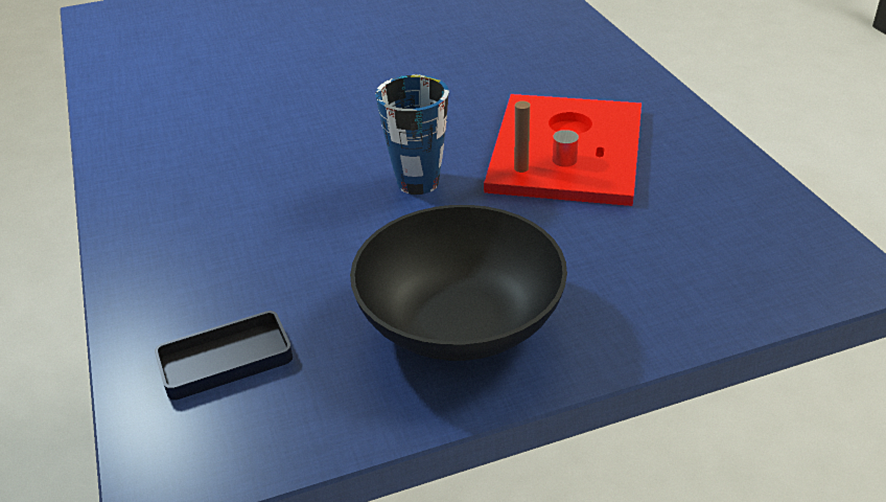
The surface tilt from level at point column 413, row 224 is 75°.
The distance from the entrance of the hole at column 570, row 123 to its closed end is 0.009 m.
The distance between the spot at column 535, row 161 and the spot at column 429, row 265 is 0.155 m.
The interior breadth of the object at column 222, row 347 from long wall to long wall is 0.039 m.
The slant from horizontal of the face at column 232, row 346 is 0°.
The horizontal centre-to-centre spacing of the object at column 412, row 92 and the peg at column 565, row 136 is 0.121 m.
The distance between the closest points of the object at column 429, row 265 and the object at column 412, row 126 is 0.071 m.
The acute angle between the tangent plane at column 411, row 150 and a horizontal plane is 82°.
